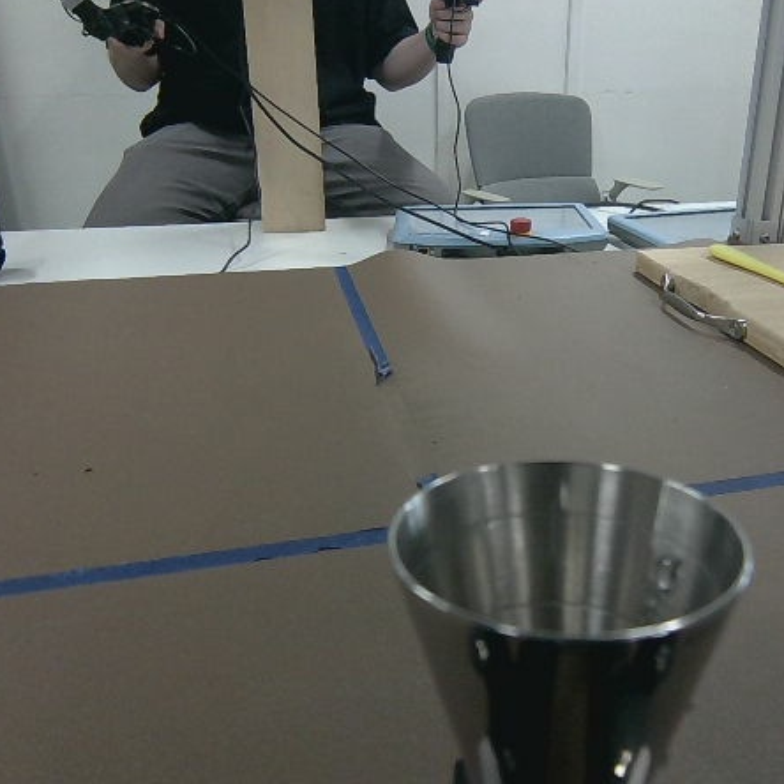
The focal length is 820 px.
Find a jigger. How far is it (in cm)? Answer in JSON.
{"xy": [571, 588], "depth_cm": 20.9}
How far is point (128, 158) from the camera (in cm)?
144.7
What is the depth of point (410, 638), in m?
0.268
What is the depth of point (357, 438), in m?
0.399
